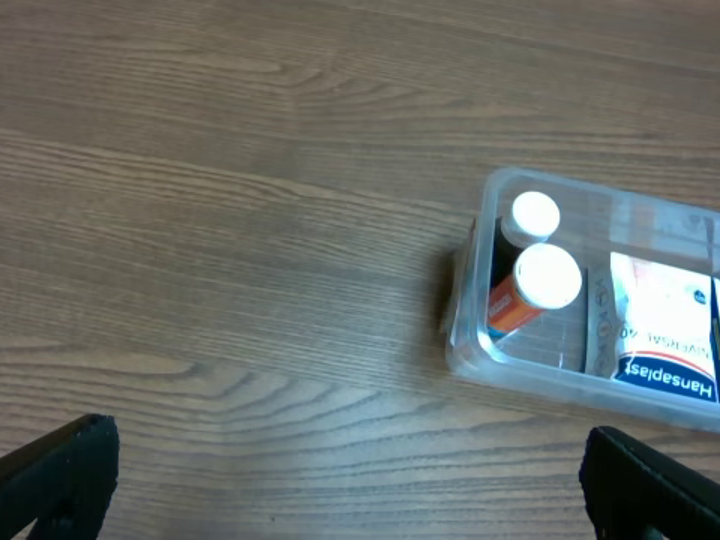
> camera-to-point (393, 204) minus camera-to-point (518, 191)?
The gap is 0.089m.
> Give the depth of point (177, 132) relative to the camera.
Maybe 0.410m.
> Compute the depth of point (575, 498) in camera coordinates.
Maybe 0.346m.
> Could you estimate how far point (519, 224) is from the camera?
About 0.287m.
